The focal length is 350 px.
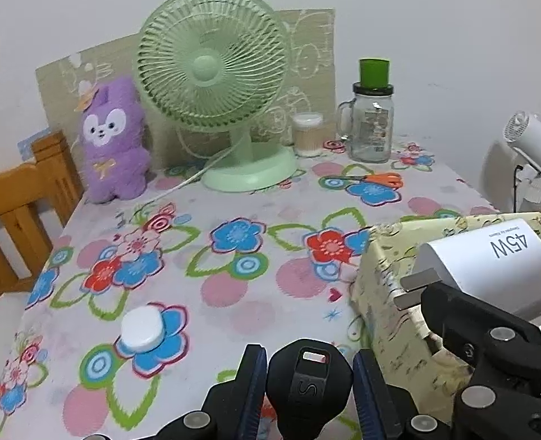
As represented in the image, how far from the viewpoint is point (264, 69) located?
1.399ft

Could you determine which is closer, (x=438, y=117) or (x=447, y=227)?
(x=447, y=227)

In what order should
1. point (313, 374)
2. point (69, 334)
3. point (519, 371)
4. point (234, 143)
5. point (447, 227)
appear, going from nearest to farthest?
point (519, 371) → point (313, 374) → point (447, 227) → point (69, 334) → point (234, 143)

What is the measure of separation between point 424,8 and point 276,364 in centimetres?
75.9

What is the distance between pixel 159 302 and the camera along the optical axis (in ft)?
1.198

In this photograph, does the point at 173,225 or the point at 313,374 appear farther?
the point at 173,225

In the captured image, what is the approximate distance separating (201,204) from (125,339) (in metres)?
0.273

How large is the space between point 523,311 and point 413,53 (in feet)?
2.309

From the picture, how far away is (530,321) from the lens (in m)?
0.095

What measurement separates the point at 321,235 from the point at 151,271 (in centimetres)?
21.9

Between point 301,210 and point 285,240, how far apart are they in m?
0.073

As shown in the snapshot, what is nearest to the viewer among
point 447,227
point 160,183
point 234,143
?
point 447,227

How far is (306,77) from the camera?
647mm

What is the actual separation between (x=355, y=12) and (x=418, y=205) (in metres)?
0.414

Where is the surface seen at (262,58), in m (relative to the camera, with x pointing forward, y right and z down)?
(0.415, -0.014, -0.210)

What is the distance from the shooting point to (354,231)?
43.3 centimetres

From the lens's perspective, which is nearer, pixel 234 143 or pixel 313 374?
pixel 313 374

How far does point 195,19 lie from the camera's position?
1.249 ft

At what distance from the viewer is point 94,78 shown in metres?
0.569

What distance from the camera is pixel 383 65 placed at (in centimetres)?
51.3

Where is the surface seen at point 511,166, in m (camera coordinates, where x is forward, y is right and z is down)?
(0.821, 0.690, -0.183)

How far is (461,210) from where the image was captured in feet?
1.479

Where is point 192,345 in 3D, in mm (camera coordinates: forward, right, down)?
(310, -77, 118)
